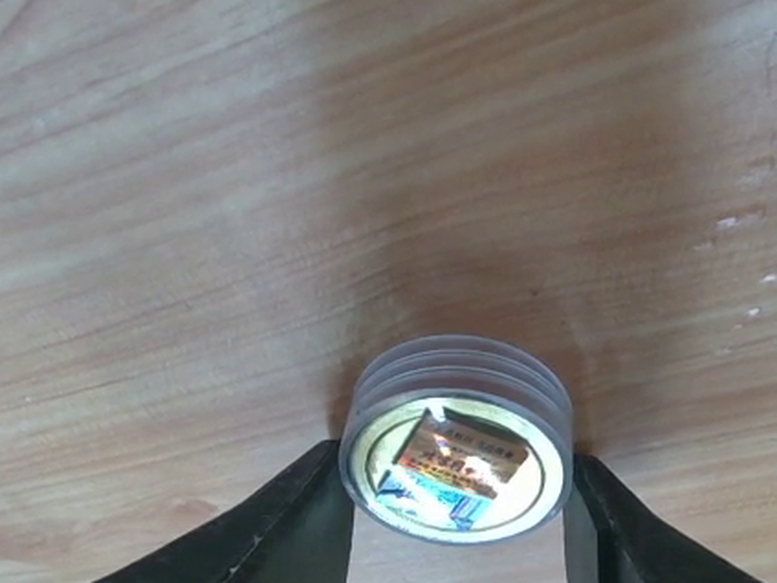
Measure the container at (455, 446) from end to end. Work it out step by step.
Physical span: about 3.7 cm
Endpoints: (343, 440), (570, 440)
Apparent span = 570 - 343 = 227 px
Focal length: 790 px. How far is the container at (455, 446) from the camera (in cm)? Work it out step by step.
Depth = focal length * physical span / apparent span = 790 * 3.7 / 227 = 12.9 cm
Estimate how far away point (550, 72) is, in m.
0.101
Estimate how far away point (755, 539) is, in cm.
16.3
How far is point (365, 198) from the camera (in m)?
0.115
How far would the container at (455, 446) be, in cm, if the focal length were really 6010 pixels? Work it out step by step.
Depth = focal length * physical span / apparent span = 6010 * 3.7 / 227 = 98.0 cm
